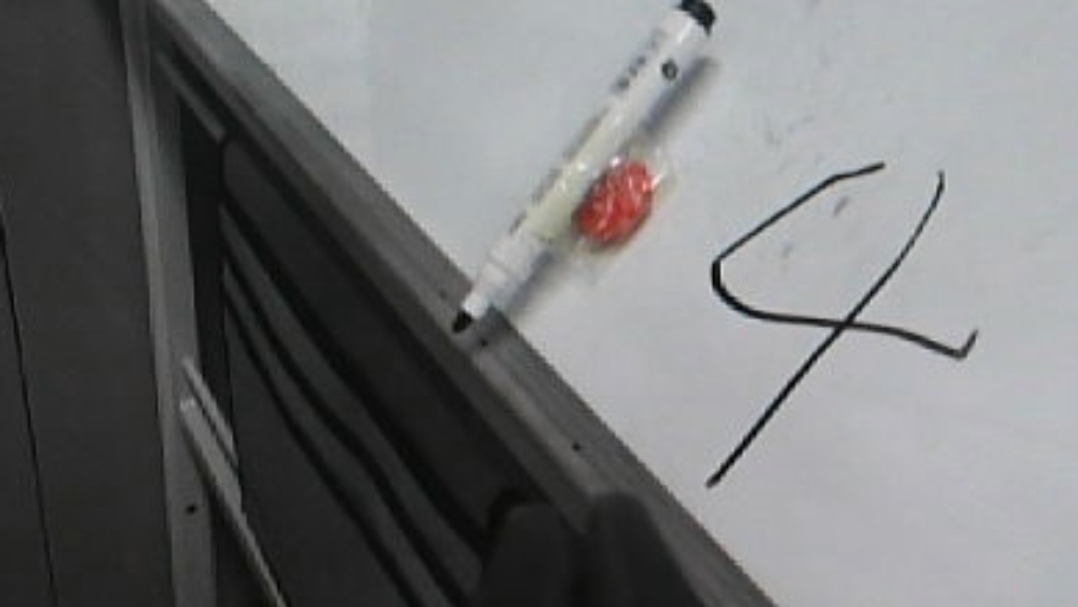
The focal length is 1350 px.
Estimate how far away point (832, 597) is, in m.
0.33
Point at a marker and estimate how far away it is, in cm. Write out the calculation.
Pixel: (655, 76)
Edges: (456, 331), (706, 6)
Apparent size = sqrt((706 - 456)^2 + (331 - 6)^2) = 410 px
Real size ≈ 13.4 cm
Distance from the camera = focal length * real size / apparent size = 1350 * 13.4 / 410 = 44.1 cm
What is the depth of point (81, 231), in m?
1.13
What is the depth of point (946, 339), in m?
0.34
